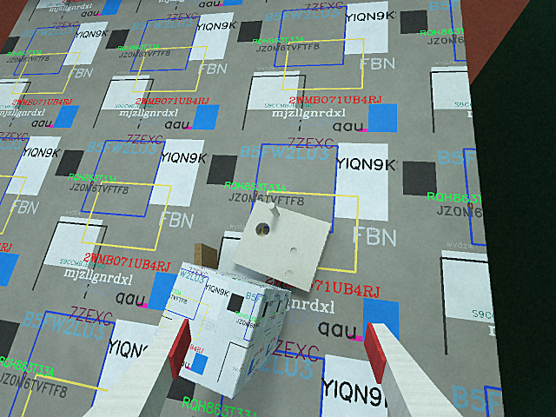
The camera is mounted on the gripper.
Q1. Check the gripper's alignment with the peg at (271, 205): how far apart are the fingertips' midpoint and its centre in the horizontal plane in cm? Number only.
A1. 14.2

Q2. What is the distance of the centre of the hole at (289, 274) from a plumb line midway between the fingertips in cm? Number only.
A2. 5.1

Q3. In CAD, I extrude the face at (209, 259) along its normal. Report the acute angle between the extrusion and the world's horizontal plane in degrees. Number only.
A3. 0

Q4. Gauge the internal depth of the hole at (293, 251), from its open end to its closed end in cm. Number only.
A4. 0.5

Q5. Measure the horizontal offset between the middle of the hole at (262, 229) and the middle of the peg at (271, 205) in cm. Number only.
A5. 3.2

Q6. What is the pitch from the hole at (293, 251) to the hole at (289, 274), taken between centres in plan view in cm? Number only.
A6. 3.4

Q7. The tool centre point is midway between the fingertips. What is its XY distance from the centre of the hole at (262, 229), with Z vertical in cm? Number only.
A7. 13.0

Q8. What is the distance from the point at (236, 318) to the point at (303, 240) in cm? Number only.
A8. 20.2

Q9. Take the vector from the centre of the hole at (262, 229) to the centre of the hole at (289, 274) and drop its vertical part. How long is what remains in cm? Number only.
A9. 7.9

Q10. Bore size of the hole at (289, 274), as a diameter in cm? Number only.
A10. 1.2

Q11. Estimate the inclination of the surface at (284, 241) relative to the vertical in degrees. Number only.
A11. 90

